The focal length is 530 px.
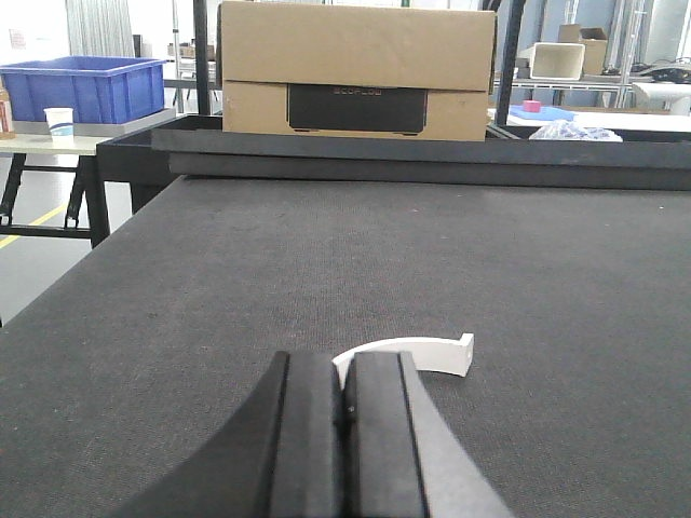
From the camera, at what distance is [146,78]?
62.32 inches

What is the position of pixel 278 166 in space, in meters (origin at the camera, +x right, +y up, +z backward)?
(-0.093, 0.120, -0.920)

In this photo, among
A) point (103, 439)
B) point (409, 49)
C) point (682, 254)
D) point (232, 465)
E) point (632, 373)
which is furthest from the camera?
point (409, 49)

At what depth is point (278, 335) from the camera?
1.448ft

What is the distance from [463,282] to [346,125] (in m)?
0.454

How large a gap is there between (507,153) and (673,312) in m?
0.467

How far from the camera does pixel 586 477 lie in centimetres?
30.6

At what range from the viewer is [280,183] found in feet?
2.975

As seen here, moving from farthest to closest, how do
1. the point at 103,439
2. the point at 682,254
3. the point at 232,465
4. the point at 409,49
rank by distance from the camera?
the point at 409,49
the point at 682,254
the point at 103,439
the point at 232,465

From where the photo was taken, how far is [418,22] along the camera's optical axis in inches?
34.61

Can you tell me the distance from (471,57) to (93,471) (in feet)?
2.697

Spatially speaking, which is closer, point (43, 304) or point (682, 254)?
point (43, 304)

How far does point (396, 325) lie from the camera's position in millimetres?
463

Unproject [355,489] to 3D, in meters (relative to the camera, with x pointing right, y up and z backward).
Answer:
(0.003, -0.034, -0.072)

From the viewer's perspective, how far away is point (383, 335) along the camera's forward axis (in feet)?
1.462

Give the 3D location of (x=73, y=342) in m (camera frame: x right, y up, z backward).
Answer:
(-0.204, -0.084, -0.426)

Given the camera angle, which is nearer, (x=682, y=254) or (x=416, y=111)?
(x=682, y=254)

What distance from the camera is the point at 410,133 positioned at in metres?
0.930

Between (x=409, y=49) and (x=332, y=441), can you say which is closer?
(x=332, y=441)

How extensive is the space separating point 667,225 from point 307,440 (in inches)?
32.47

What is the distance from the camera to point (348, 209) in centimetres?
78.1

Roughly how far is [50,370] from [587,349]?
16.30 inches

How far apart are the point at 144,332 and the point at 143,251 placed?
0.636ft
